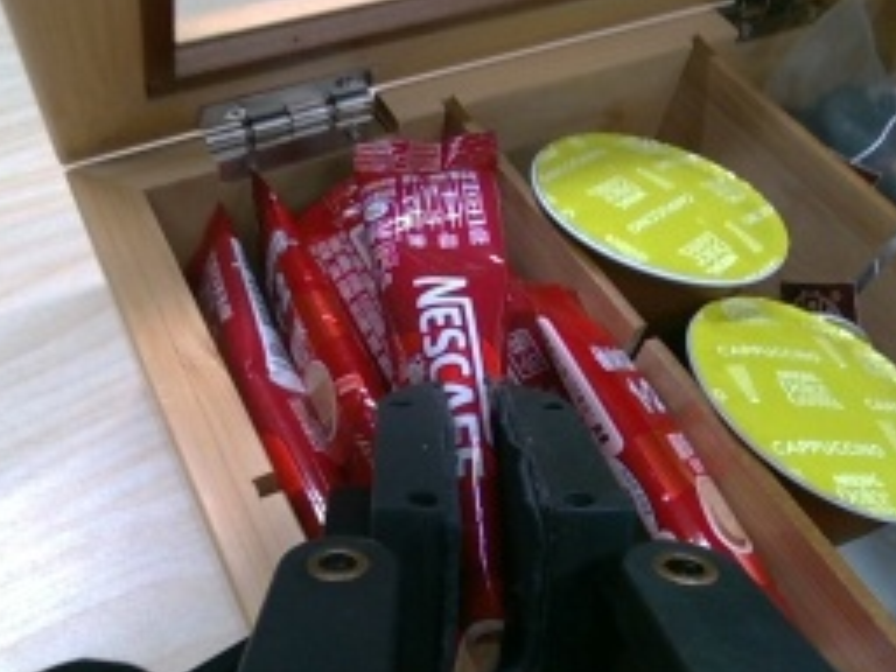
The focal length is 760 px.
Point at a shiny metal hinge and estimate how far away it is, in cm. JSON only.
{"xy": [278, 124], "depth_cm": 15.3}
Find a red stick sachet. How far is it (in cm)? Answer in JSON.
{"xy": [330, 355], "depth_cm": 13.2}
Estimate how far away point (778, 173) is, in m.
0.175
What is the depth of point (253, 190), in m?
0.152
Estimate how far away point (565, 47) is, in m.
0.175
